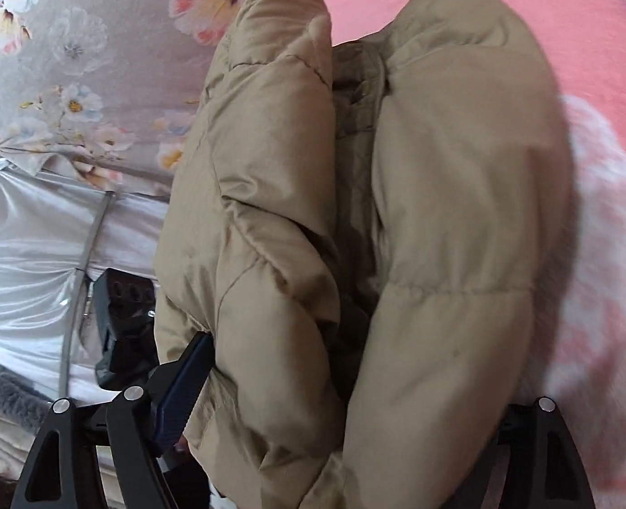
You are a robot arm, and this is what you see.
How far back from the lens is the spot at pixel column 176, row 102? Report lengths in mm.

It's 650 mm away.

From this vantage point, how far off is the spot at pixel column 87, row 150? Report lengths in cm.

Estimated at 70.9 cm.

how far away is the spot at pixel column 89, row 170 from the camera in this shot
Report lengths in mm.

It's about 731 mm away.

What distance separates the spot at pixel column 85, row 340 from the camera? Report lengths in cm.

About 66.1 cm from the camera.

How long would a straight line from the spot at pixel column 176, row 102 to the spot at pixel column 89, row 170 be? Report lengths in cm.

~43.8 cm

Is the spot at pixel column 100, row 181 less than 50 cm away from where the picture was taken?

Nope.

